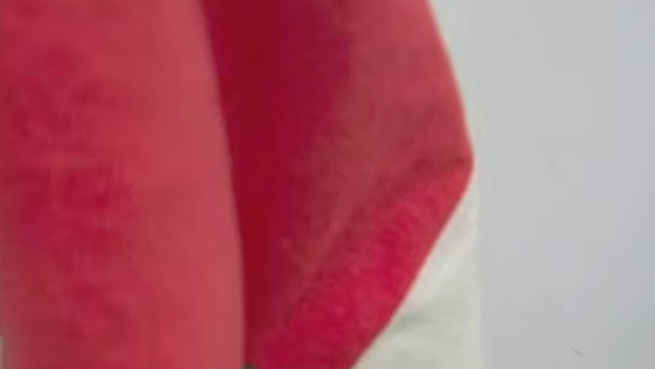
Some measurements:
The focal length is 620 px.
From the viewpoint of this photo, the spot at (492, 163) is 64 cm away.
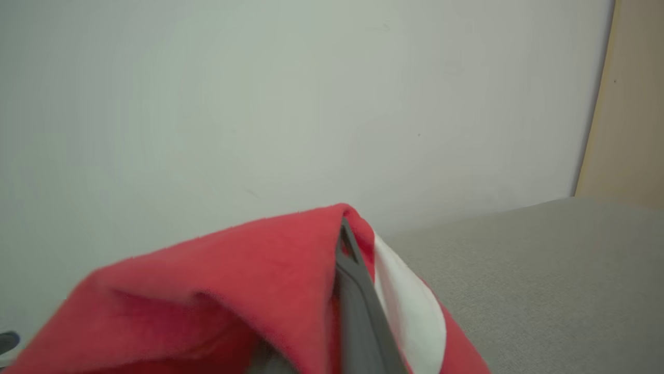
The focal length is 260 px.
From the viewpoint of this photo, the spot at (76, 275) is 63 cm away.
